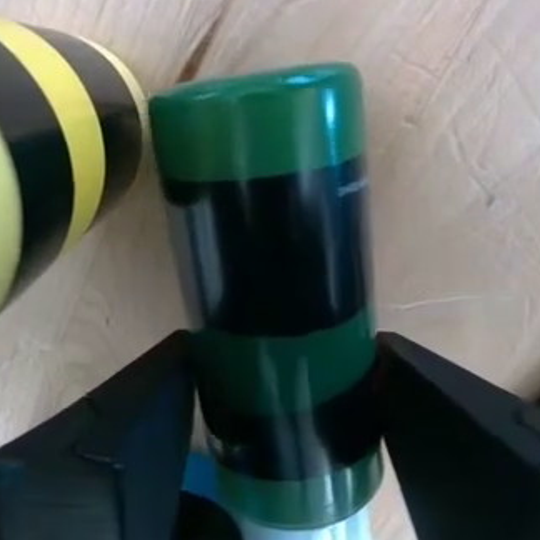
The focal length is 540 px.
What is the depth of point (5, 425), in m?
0.124
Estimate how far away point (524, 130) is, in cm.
10.1
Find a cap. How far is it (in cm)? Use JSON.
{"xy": [267, 124], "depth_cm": 7.4}
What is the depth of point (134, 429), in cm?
6.5
